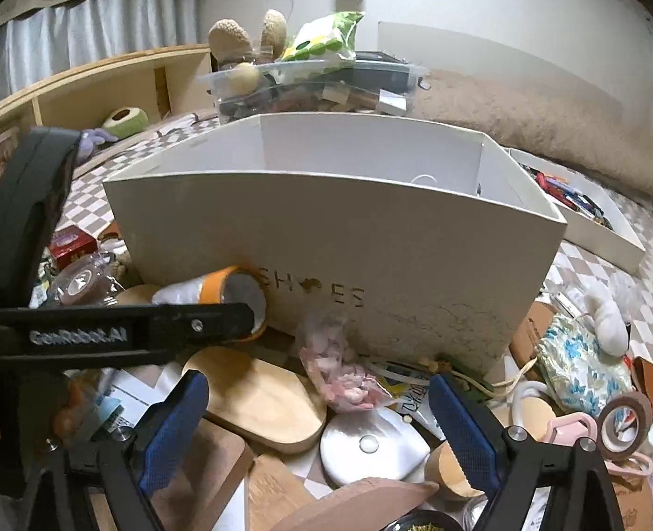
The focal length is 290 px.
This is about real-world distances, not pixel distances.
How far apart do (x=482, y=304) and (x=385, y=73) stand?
40.1cm

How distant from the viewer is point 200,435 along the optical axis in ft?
0.392

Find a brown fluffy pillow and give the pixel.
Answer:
(541, 111)

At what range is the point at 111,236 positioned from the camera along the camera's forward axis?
31.1cm

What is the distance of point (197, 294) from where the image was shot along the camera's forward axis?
144 millimetres

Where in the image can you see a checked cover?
(608, 271)

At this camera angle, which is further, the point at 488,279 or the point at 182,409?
the point at 488,279

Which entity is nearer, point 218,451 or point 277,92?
point 218,451

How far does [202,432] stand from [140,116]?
100.2cm

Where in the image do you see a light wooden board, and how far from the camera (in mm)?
(260, 397), 141 mm

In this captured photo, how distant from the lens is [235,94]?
412mm

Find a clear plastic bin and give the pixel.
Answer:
[307, 88]

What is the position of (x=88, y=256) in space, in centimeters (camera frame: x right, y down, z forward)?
(-22.3, -1.5, 20.2)

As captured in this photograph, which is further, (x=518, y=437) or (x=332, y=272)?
(x=332, y=272)

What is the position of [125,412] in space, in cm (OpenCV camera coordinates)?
(-13.0, 9.0, 13.3)

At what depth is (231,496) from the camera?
0.336ft

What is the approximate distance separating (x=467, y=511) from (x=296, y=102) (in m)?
0.524

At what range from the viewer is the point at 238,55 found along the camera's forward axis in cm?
38.7

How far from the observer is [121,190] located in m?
0.173

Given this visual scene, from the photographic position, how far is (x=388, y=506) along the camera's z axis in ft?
0.313

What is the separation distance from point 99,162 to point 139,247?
2.162 feet
